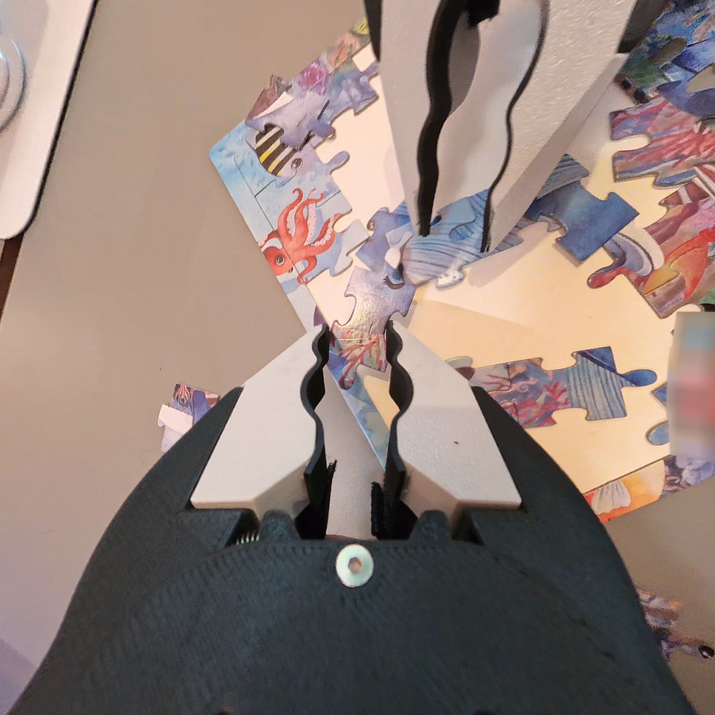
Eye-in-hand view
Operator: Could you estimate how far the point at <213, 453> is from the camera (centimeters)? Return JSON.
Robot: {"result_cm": 7.3}
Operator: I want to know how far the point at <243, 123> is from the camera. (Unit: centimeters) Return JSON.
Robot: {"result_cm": 19.7}
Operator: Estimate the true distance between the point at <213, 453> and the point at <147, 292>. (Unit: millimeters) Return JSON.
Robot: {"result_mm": 189}
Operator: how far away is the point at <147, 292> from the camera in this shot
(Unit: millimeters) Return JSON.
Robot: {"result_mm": 209}
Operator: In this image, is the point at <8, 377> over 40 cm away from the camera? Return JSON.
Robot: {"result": false}
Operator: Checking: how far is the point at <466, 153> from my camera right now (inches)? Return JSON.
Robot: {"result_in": 6.4}
